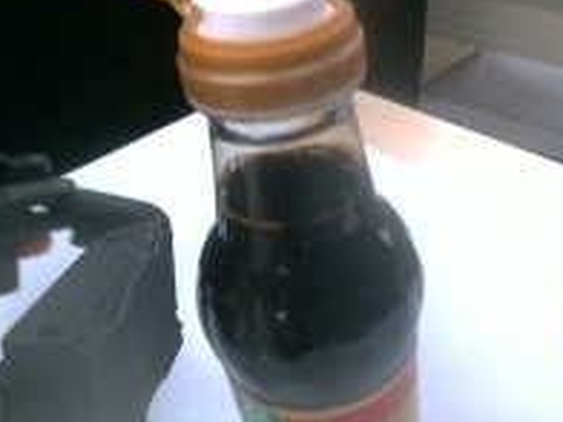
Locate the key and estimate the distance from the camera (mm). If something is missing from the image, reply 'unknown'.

unknown

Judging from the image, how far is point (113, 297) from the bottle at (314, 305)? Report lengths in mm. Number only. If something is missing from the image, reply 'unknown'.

83

